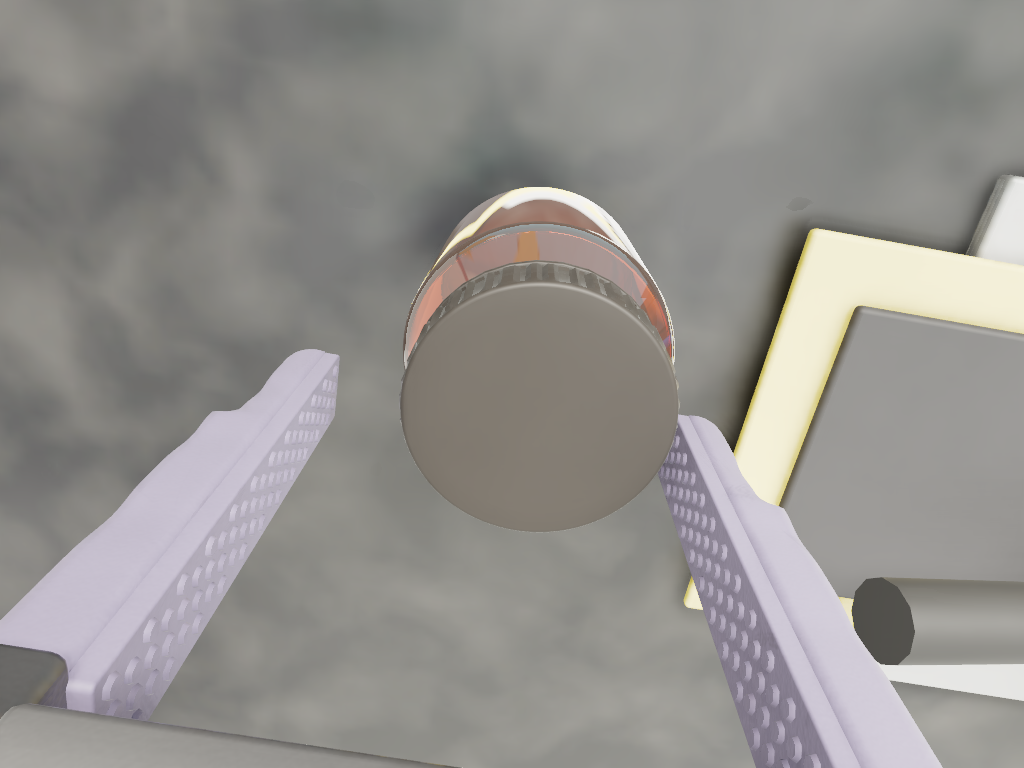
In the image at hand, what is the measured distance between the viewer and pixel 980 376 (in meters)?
0.22

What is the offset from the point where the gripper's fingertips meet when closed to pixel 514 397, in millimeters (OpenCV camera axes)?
(3, -5, -29)

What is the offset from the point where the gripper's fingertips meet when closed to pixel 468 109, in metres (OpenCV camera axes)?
(-0.011, -0.092, 0.043)

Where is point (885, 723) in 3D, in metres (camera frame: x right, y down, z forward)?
(0.046, 0.042, 0.085)

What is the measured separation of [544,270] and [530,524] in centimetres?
5.6

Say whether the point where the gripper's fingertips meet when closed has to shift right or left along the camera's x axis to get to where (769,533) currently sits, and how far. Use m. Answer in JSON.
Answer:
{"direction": "right", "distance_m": 0.048}

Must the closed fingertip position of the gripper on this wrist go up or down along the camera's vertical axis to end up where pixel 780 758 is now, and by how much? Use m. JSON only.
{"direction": "down", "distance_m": 0.042}

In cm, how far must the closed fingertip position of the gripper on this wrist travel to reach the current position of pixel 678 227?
9.8

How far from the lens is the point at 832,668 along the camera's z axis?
9.2cm

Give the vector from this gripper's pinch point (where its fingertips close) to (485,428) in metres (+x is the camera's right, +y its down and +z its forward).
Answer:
(-0.003, 0.002, -0.026)

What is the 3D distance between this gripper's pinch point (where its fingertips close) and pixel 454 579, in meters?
0.14

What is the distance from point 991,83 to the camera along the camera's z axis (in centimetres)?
20.4

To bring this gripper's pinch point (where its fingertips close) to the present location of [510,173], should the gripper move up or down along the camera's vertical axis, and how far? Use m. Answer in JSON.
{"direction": "up", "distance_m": 0.075}

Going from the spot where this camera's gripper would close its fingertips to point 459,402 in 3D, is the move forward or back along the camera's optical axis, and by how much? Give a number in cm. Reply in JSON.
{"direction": "back", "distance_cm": 2.8}

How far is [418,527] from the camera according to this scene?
10.75 inches

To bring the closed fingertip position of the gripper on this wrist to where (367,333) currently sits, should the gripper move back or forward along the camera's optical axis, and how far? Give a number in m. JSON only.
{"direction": "forward", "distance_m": 0.073}

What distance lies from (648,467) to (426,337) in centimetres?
5.4

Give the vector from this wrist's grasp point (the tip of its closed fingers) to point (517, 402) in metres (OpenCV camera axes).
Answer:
(0.003, -0.004, -0.028)

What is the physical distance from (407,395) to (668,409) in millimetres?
53

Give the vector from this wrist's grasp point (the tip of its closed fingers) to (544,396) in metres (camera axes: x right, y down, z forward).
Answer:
(0.009, -0.005, -0.029)
